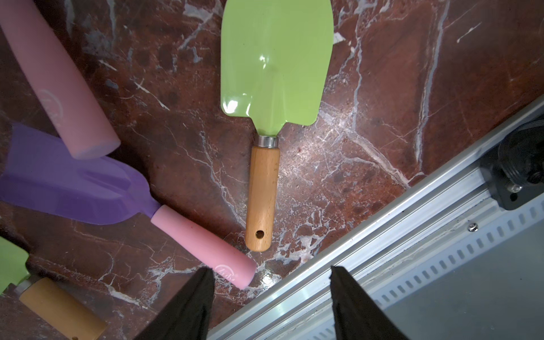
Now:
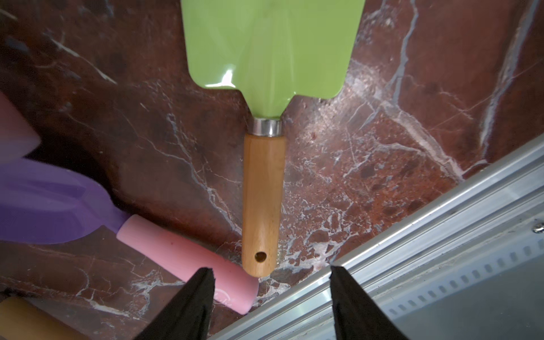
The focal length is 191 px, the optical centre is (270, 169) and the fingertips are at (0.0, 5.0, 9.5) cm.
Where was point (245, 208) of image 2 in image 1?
[250, 199]
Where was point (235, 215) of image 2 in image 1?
[240, 209]
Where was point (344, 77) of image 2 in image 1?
[318, 112]
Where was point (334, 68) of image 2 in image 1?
[311, 106]
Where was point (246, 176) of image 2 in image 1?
[252, 175]
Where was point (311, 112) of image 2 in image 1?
[297, 133]
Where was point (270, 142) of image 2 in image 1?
[269, 151]
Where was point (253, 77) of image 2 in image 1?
[259, 109]
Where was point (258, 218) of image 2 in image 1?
[259, 203]
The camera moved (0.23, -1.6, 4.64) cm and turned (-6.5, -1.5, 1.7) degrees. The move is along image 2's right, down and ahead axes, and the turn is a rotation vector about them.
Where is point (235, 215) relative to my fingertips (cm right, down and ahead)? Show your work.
In image 1: (240, 209)
Lens distortion: small
Corrected for the turn = (240, 209) rotated by (6.5, 1.5, -1.7) degrees = (246, 187)
Shift in y = 187 - 215 = -28 px
Pixels from centre = 187 - 169 = 18 px
Depth = (focal length * move down - pixels from centre * move ahead) / shift = (191 * (-1.6) - 18 * 4.64) / (-28) = (-305.6 - 83.52) / (-28) = -389.12 / (-28) = 13.9 cm
Right of the camera ≈ -2.6 cm
Down from the camera ≈ 3.2 cm
Offset = (right, down, depth) - fingertips = (-2.6, 3.2, 13.9) - (0.0, 5.0, 9.5) = (-2.6, -1.8, 4.4) cm
Between the fingers? no
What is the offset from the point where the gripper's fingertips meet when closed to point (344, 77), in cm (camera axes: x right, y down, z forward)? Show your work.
In image 1: (318, 112)
Lens distortion: small
Corrected for the turn = (318, 112) rotated by (6.5, 1.5, -1.7) degrees = (323, 85)
Shift in x = 323 - 344 = -21 px
Pixels from centre = 323 - 270 = 53 px
Depth = (focal length * move right - pixels from centre * move ahead) / shift = (191 * 0.23 - 53 * 4.64) / (-21) = (43.93 - 245.92) / (-21) = -201.99 / (-21) = 9.6 cm
Right of the camera ≈ 3.7 cm
Down from the camera ≈ -4.3 cm
Offset = (right, down, depth) - fingertips = (3.7, -4.3, 9.6) - (0.0, 5.0, 9.5) = (3.7, -9.3, 0.1) cm
Between the fingers? no
